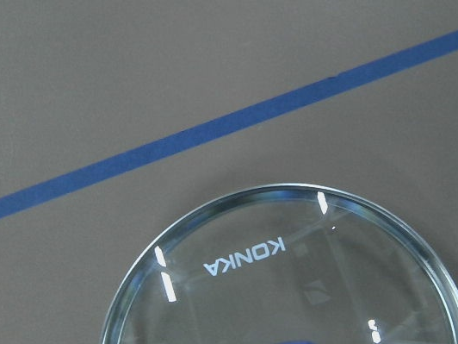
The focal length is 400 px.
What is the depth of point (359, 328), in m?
0.203
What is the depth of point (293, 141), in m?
0.211
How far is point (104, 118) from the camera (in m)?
0.210
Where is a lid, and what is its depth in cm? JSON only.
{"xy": [288, 284], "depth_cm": 20.4}
